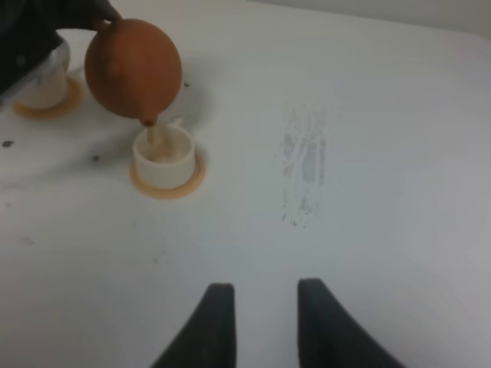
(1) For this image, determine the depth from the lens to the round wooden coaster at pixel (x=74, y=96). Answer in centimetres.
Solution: ~52.7 centimeters
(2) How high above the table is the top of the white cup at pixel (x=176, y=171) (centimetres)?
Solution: ~4.2 centimeters
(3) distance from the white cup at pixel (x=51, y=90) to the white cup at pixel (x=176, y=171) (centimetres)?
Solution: ~17.3 centimeters
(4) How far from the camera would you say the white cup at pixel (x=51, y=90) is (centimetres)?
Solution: ~49.3 centimeters
